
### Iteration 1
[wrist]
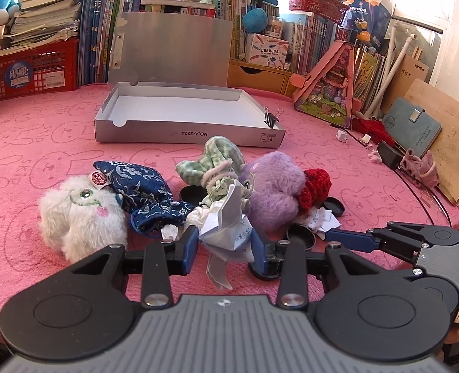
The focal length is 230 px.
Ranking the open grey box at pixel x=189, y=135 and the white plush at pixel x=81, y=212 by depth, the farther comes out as the open grey box.

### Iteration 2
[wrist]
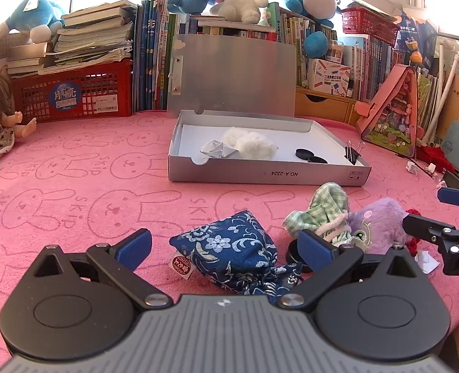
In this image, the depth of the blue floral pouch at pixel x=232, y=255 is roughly 150 mm.

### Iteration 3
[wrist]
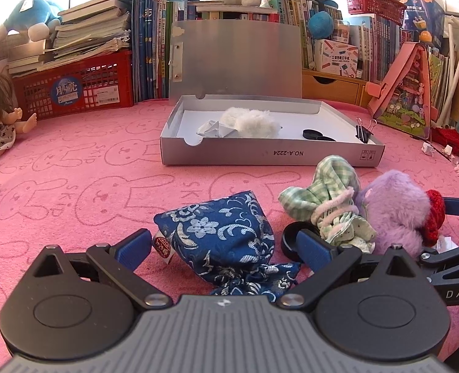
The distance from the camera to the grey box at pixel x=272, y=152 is 257 mm.

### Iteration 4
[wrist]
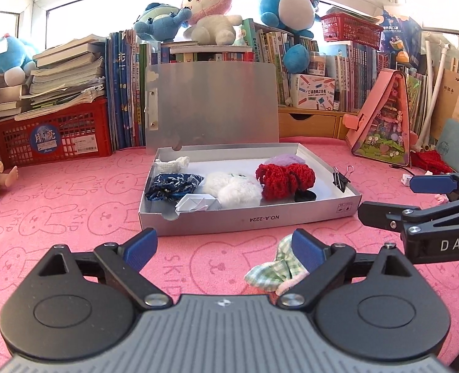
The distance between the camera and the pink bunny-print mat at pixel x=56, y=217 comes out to 273 mm.
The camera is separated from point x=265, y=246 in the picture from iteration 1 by 112 mm.
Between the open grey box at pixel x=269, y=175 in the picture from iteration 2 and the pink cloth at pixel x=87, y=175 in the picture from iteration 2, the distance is 243 mm.
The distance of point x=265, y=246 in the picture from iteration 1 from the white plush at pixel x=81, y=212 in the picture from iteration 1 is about 135 mm.
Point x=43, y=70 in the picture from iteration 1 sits 388 mm from the camera.
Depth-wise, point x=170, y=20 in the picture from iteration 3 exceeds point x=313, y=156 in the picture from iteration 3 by 169 mm.
